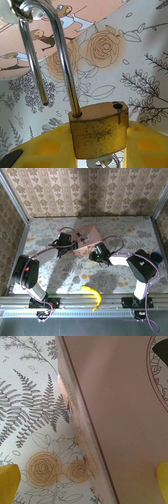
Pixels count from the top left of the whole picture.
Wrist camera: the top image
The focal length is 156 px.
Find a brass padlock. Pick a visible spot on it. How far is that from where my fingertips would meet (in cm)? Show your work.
Where the fingertips would meet: at (99, 131), depth ≈ 9.3 cm
Brass padlock: at (98, 126), depth ≈ 7.7 cm
Forward = object depth - fingertip depth = 7.7 - 9.3 = -1.6 cm
Right of the fingertips ≈ 0.0 cm
Down from the fingertips ≈ -0.9 cm
Distance = √(forward² + right² + down²) = √((-1.6)² + 0.0² + (-0.9)²) = 1.8 cm
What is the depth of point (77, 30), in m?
0.114
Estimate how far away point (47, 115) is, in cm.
14.3
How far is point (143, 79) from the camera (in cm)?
9.4
